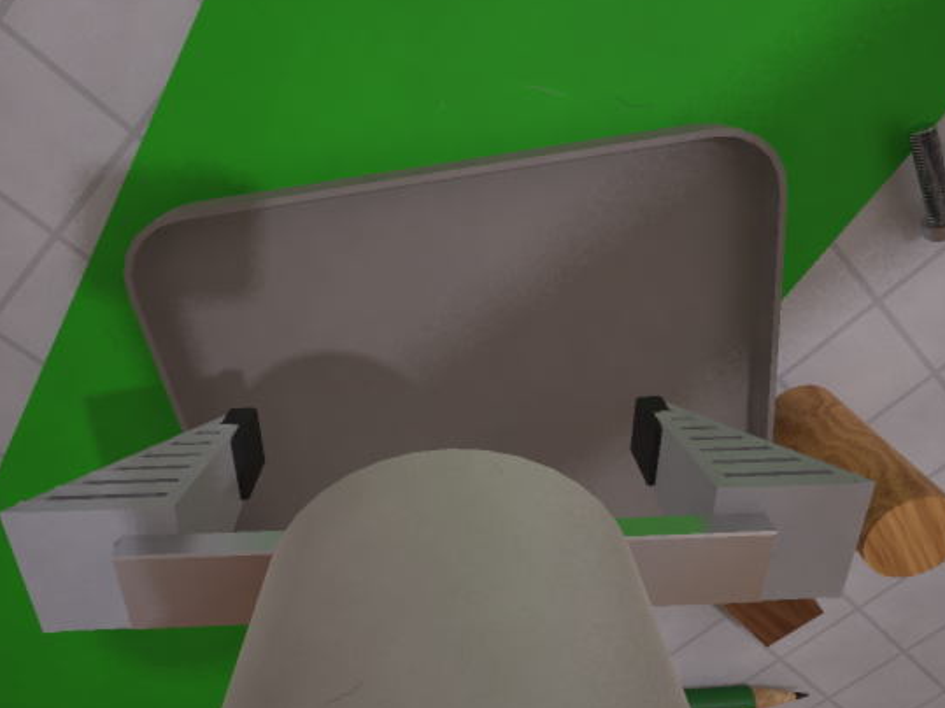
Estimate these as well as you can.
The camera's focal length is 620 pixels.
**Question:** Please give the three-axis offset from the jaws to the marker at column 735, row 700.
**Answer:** Right 13.9 centimetres / down 20.3 centimetres / forward 6.1 centimetres.

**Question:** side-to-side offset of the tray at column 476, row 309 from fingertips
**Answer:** Right 1.0 centimetres.

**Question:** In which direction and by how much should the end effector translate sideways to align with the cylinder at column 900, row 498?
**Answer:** Right 13.6 centimetres.

